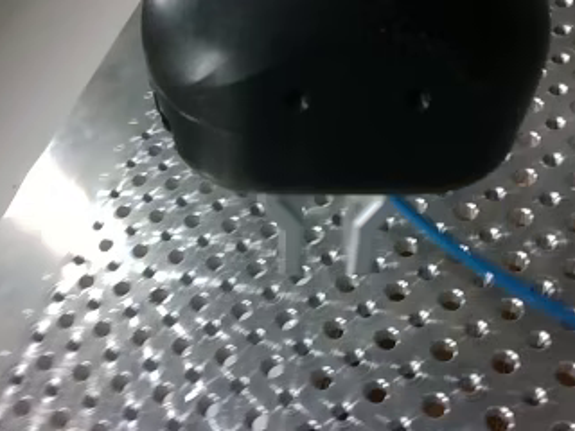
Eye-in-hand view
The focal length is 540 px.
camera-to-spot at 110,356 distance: 23 cm
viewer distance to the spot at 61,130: 32 cm
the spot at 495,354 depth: 19 cm
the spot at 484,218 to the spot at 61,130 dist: 24 cm
